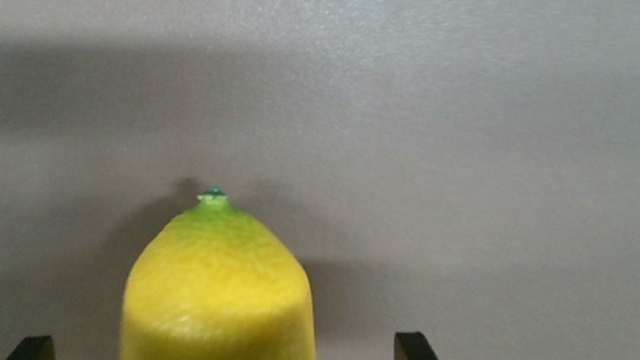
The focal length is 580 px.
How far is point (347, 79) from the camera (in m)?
0.19
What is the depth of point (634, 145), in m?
0.20
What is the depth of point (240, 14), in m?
0.18
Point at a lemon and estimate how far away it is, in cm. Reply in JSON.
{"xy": [219, 359], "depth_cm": 14.1}
